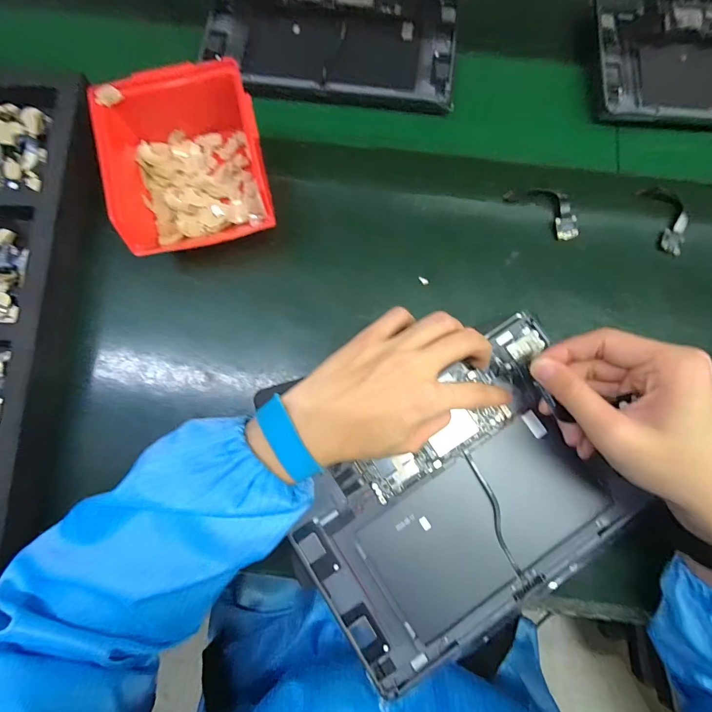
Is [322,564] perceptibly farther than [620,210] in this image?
No

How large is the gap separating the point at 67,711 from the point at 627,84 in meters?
0.657

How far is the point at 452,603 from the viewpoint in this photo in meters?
0.262

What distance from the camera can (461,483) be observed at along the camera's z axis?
0.277 meters

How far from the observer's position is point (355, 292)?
33.4 cm

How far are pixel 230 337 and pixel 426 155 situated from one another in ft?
0.834

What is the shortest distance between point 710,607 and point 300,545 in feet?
0.912

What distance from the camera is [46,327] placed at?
0.291m

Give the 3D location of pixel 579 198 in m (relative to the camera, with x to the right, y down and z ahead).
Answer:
(0.208, -0.147, 0.333)

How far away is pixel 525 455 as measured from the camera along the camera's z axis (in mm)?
284

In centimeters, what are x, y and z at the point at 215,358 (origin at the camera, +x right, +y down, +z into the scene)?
(-12.5, 0.2, 31.8)

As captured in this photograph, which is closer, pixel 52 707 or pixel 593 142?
pixel 52 707

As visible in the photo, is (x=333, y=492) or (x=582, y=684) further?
(x=582, y=684)

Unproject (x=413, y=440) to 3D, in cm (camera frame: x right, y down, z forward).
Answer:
(4.0, 5.9, 25.0)

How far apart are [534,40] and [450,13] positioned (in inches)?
5.04

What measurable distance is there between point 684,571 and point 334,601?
0.250 metres

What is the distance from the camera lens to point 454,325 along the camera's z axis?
25.3cm

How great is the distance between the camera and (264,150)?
1.129 feet

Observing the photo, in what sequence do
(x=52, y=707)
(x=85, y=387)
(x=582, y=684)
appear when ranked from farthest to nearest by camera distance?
(x=582, y=684) → (x=85, y=387) → (x=52, y=707)

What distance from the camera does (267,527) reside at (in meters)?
0.233

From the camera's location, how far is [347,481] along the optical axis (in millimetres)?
275

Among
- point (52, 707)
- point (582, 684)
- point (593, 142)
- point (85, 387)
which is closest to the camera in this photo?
point (52, 707)

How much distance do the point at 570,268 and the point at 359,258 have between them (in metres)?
0.196
